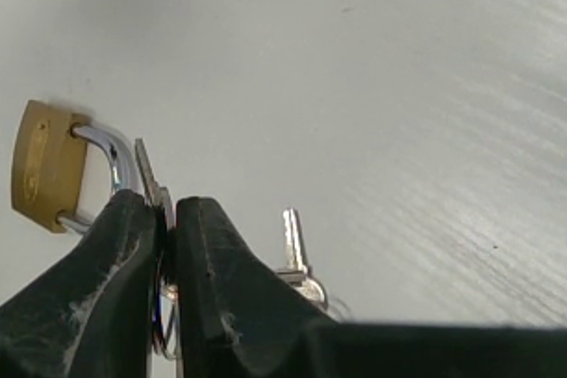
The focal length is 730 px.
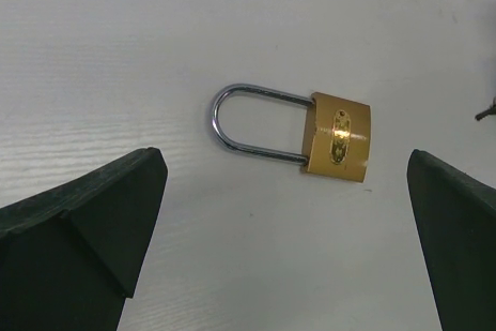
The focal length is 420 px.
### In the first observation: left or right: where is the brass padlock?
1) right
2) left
2

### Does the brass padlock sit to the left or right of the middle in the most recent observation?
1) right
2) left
1

